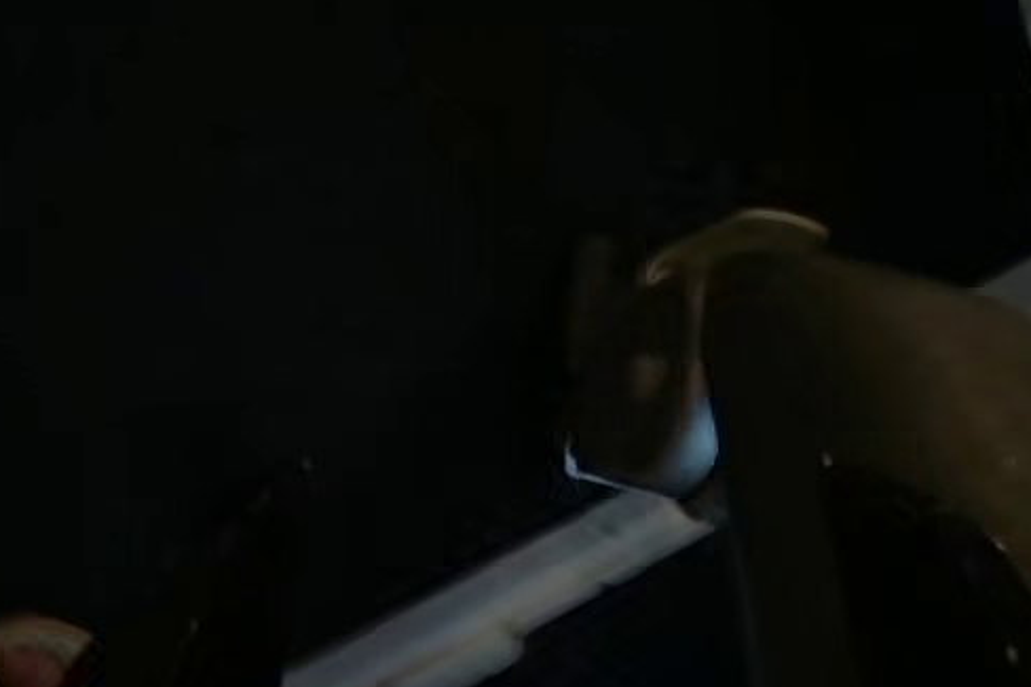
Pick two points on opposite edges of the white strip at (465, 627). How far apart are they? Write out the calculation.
Physical span: about 6.9 cm
Opposite edges: (446, 591), (492, 675)
Span in pixels = sqrt((492 - 446)^2 + (675 - 591)^2) = 96 px
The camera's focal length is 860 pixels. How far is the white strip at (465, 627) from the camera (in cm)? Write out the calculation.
Distance from the camera = focal length * physical span / span in pixels = 860 * 6.9 / 96 = 61.8 cm
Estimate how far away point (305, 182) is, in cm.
54.3
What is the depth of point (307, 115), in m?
0.539
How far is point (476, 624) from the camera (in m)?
0.591
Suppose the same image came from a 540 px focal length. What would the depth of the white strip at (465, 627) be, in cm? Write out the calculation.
Distance from the camera = focal length * physical span / span in pixels = 540 * 6.9 / 96 = 38.8 cm
